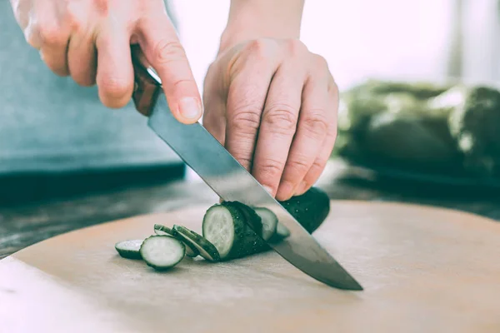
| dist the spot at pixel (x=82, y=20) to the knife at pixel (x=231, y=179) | 6 inches |
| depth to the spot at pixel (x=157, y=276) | 19 inches |
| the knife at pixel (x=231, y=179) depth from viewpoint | 20 inches |
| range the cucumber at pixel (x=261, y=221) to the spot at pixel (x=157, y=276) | 3 inches |
